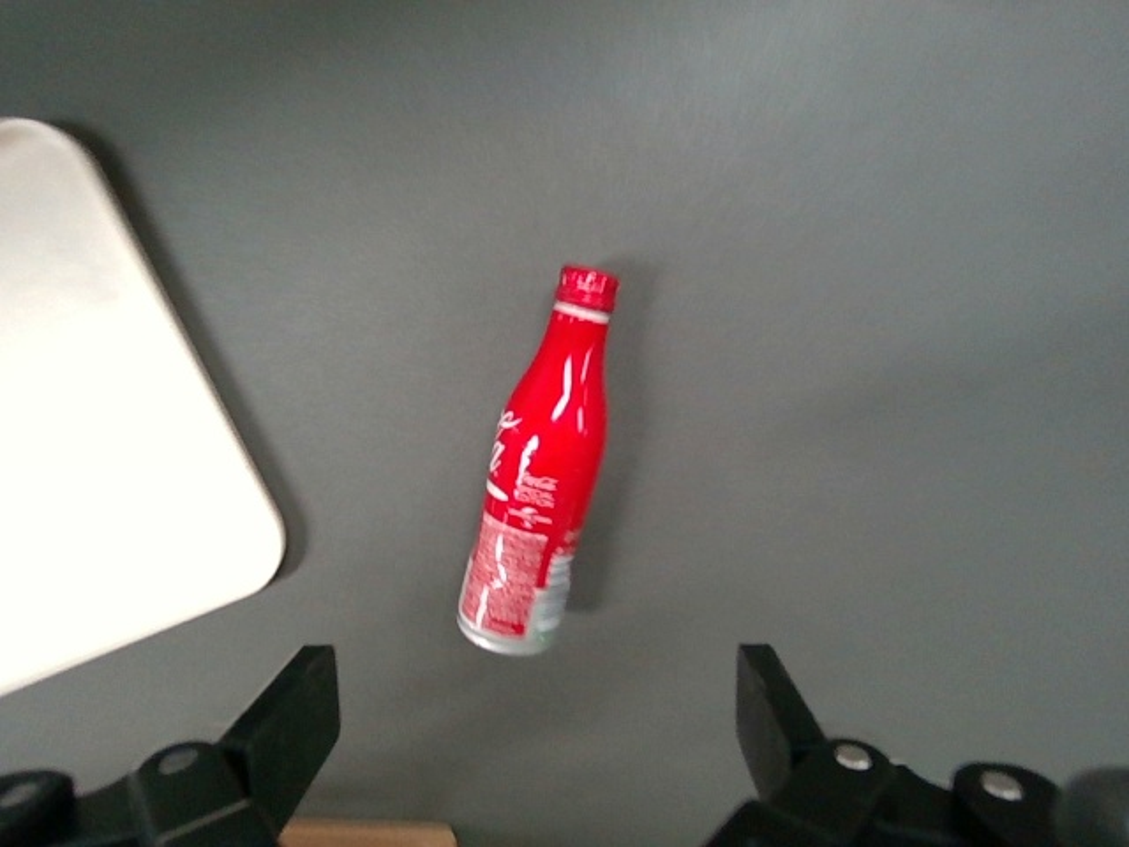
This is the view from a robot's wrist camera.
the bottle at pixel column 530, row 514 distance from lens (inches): 12.0
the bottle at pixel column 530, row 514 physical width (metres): 0.049
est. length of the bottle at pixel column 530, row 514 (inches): 7.1
